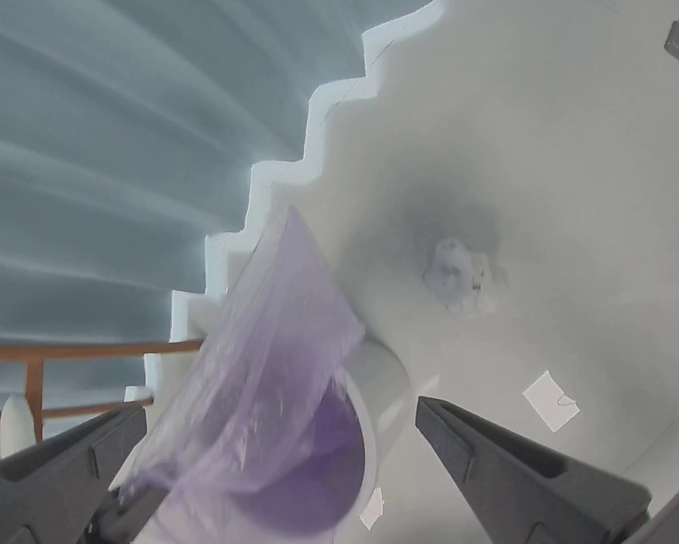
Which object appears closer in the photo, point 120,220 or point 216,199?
point 120,220

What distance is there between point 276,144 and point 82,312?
53.6 centimetres

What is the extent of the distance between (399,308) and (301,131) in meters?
0.414

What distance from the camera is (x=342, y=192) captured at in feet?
1.763

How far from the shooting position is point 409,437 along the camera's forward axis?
415 mm

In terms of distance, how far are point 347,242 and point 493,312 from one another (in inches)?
10.20

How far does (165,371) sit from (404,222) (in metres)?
0.655

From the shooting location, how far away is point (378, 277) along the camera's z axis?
48.5cm

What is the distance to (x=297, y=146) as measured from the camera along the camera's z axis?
0.585m

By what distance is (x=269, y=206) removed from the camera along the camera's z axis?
604 millimetres

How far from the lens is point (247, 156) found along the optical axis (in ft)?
1.795

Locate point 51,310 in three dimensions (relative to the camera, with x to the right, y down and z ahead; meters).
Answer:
(-0.549, 0.080, 0.395)

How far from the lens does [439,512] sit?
1.183 ft

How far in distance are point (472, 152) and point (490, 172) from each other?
0.047 m

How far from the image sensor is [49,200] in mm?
310

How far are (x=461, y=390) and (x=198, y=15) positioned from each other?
659mm

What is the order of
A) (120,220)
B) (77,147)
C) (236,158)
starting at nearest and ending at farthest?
(77,147)
(120,220)
(236,158)

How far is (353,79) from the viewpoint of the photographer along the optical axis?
57.4cm

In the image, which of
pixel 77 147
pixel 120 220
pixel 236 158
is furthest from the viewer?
pixel 236 158

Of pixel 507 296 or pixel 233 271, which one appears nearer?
pixel 507 296

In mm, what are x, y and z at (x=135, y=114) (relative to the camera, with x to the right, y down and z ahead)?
(-299, -242, 340)

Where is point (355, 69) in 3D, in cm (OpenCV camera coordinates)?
(4.8, -43.0, 55.5)

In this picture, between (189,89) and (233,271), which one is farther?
(233,271)
